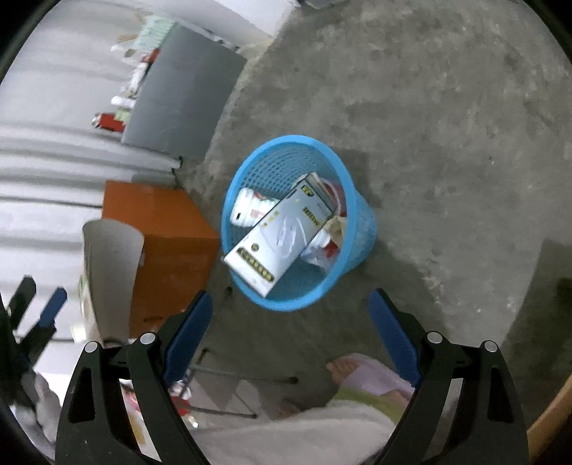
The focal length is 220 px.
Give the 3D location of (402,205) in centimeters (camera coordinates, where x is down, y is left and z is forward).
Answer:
(-6.1, -22.7, 41.7)

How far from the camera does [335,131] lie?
514mm

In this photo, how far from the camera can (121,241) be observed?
17.30 inches

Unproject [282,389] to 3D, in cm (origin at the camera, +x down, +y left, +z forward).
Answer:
(48.2, 3.1, 56.9)

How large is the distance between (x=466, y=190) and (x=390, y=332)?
0.41 m

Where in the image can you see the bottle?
(246, 210)

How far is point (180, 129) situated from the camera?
0.73 m

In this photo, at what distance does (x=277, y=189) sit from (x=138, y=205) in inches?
21.46

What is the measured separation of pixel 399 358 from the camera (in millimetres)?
81

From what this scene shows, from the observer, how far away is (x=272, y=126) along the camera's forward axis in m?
0.65

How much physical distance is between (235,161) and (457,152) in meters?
0.69

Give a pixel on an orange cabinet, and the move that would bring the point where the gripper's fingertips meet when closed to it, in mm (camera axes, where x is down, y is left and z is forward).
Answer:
(167, 246), offset (-4, 370, 451)

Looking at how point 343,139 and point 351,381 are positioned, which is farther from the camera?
point 343,139

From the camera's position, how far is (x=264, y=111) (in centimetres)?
67.4

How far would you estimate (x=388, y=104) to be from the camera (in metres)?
0.42

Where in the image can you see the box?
(281, 236)

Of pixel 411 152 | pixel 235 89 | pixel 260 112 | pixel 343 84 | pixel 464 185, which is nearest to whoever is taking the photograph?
pixel 464 185

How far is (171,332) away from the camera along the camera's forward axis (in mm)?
85

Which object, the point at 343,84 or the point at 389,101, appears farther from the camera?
the point at 343,84

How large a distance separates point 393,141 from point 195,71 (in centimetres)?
78.1
